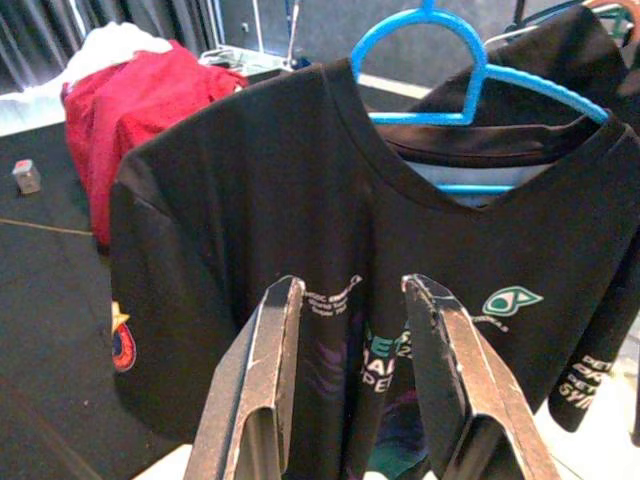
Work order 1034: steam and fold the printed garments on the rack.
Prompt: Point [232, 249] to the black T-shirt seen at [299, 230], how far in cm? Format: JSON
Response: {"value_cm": 4.9}

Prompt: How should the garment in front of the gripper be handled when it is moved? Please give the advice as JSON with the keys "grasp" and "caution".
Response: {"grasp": "Hold the blue hanger firmly and lift it so that the garment remains hung.", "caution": "Avoid pulling on the fabric or scraping the printed designs with the gripper fingers."}

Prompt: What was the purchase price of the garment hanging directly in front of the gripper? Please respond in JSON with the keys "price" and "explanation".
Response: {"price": null, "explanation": "The price cannot be determined from the photo."}

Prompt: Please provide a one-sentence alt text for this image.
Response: A two-fingered gripper faces a dark, printed garment on a blue hanger, with red fabric in the background.

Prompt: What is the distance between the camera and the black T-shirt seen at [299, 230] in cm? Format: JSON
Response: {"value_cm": 27.9}

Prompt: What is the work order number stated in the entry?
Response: Work order 1034.

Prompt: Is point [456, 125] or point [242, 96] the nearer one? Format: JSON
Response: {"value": "point [242, 96]"}

